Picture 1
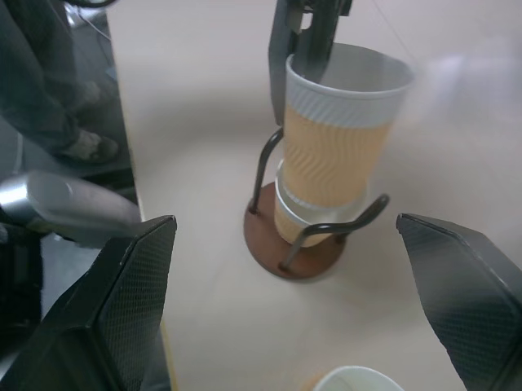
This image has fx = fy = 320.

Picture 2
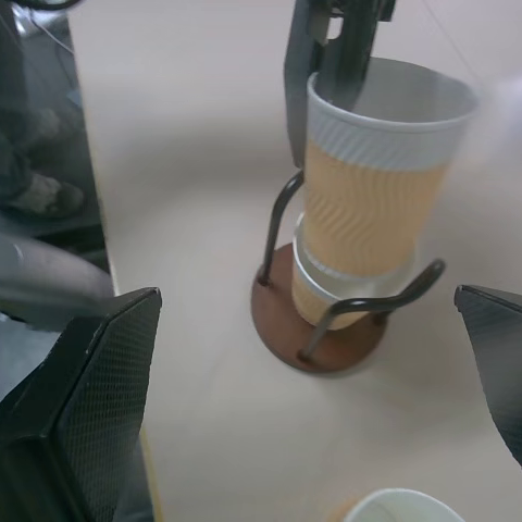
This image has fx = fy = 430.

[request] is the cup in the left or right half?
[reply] right
